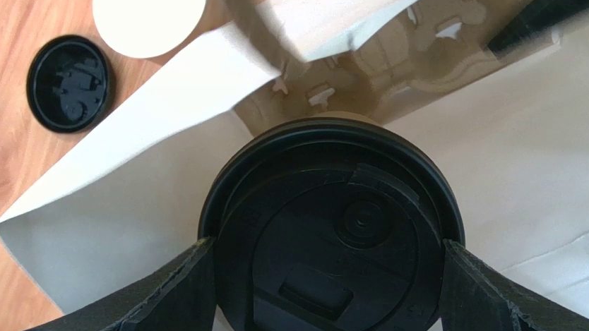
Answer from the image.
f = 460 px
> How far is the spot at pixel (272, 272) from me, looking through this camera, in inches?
5.6
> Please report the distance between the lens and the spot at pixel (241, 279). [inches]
5.6
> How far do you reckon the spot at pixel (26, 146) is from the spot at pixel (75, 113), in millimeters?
67
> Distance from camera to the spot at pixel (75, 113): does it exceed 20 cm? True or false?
True.
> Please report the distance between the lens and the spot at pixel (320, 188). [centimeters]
13.2
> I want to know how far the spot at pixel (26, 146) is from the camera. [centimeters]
46.9
